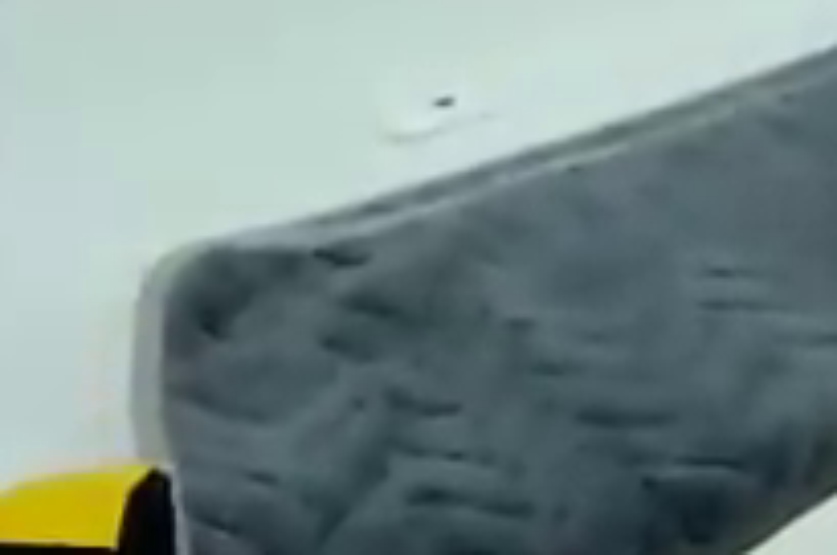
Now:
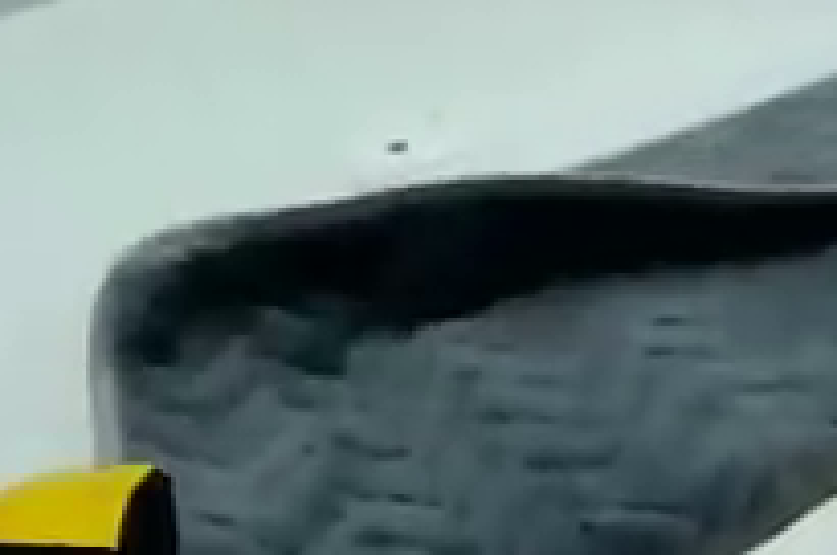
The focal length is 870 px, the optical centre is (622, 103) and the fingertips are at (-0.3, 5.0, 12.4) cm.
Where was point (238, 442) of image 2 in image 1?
[283, 395]
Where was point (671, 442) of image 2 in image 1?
[730, 396]
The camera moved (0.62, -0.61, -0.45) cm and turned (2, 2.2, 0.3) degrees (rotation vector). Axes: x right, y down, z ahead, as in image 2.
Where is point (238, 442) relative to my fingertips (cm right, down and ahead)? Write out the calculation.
Same point in image 1: (283, 395)
Lens distortion: too large to triangulate
Estimated depth ≈ 18.8 cm
Right of the camera ≈ -9.5 cm
Down from the camera ≈ 8.4 cm
From the fingertips = (right, down, depth) - fingertips = (-9.5, 8.4, 18.8) - (-0.3, 5.0, 12.4) = (-9.2, 3.4, 6.4) cm
Between the fingers? no
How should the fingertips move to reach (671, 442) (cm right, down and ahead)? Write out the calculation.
Same point in image 1: (730, 396)
Lens distortion: large, but it has little effect on this depth
With the camera's turn undone = (730, 396) rotated by (-2, -2.2, -0.3) degrees = (699, 428)
Shift in x = 699 - 671 = 28 px
Pixels from centre = 699 - 622 = 77 px
Depth = (focal length * move right - pixels from centre * move ahead) / shift = (870 * 0.62 - 77 * (-0.45)) / 28 = (539.4 - (-34.65)) / 28 = 574.05 / 28 = 20.5 cm
Right of the camera ≈ 1.2 cm
Down from the camera ≈ 8.5 cm
From the fingertips = (right, down, depth) - fingertips = (1.2, 8.5, 20.5) - (-0.3, 5.0, 12.4) = (1.5, 3.5, 8.1) cm
Between the fingers? no
